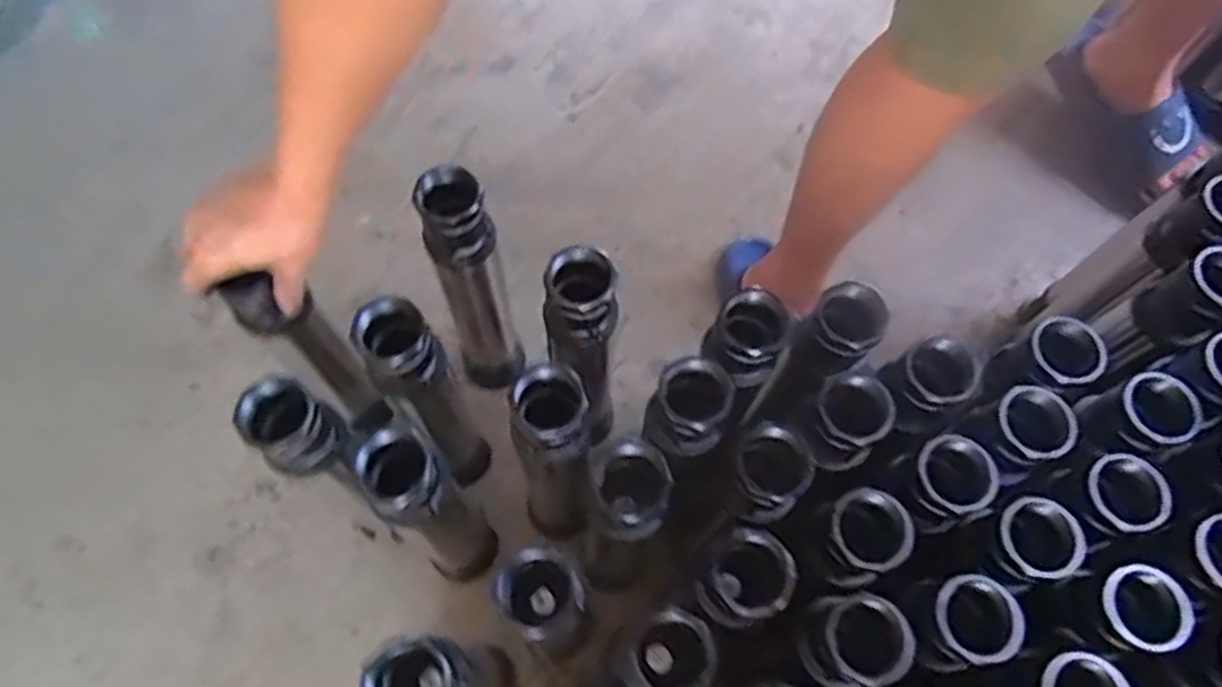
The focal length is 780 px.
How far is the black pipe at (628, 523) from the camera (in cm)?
70.1
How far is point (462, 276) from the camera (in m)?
0.761
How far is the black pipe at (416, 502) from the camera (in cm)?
68.7
